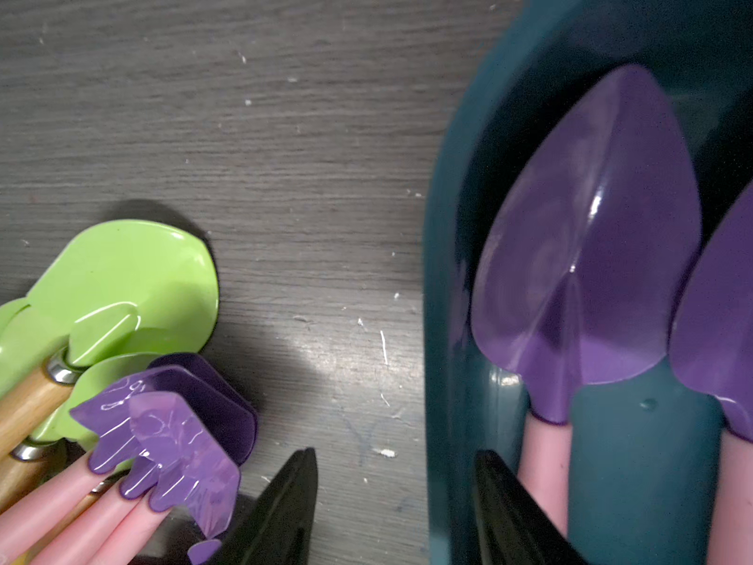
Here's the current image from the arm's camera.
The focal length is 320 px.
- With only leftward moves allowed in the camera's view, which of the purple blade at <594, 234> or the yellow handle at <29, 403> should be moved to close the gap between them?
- The purple blade
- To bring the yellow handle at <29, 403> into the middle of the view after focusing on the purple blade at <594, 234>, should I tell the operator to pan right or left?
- Left
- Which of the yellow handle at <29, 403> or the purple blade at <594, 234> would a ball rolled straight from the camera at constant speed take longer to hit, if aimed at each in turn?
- The yellow handle
